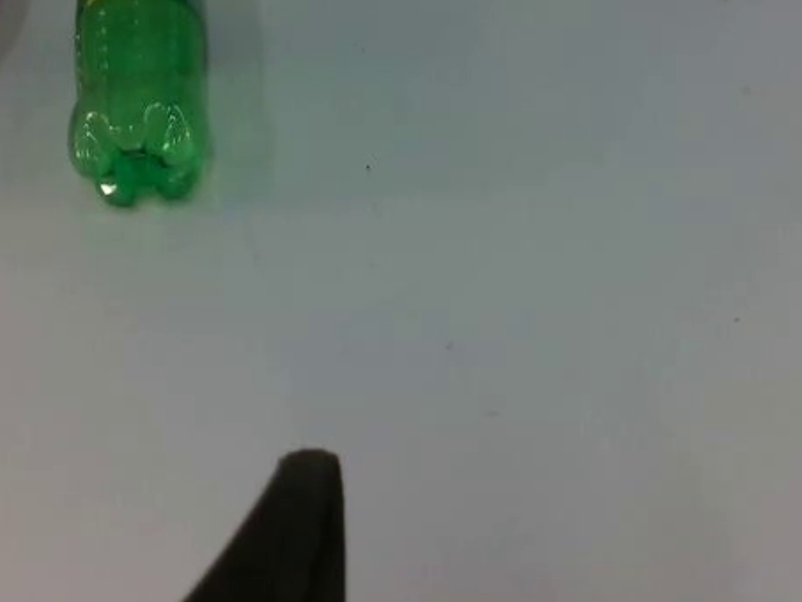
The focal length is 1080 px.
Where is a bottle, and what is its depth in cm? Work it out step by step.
Location: (138, 133)
Edges: (77, 35), (204, 31)
Size in pixels = sqrt((204 - 77)^2 + (35 - 31)^2) = 127 px
Real size ≈ 6.1 cm
Distance = focal length * real size / size in pixels = 1080 * 6.1 / 127 = 51.9 cm
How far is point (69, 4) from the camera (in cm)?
61.9
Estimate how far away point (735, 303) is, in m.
0.47
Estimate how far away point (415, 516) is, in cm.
40.9
